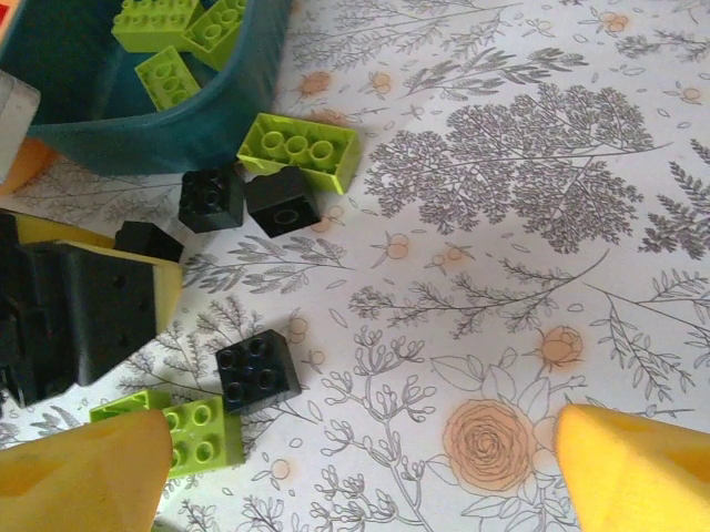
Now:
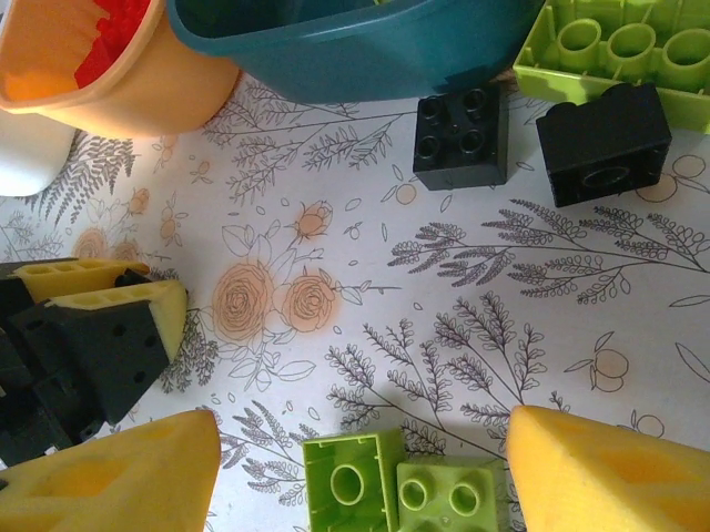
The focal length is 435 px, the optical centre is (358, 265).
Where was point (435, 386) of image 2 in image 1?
[196, 361]
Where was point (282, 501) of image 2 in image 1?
hidden
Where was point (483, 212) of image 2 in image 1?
[228, 244]
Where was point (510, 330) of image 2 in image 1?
[244, 316]
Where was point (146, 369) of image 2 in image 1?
moved
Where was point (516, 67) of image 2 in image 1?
[238, 155]
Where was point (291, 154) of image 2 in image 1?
[94, 212]
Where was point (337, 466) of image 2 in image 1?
hidden
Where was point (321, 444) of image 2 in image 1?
[104, 409]
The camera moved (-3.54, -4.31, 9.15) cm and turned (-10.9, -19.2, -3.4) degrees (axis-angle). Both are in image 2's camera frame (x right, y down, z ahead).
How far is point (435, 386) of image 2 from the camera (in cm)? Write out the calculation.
Match in image 1: (196, 361)
Lens distortion: small
Corrected for the turn = (196, 361) rotated by (10.9, 19.2, 3.4) degrees = (348, 268)
Shift in y = 268 - 386 = -118 px
Pixels from centre = 268 - 265 = 3 px
Depth = (focal length * move down - pixels from centre * move ahead) / shift = (435 * (-4.31) - 3 * 9.15) / (-118) = (-1874.85 - 27.45) / (-118) = -1902.3 / (-118) = 16.1 cm
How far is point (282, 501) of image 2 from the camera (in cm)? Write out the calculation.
Match in image 1: hidden, so can't triangulate
Depth by eye ~ 18.2 cm
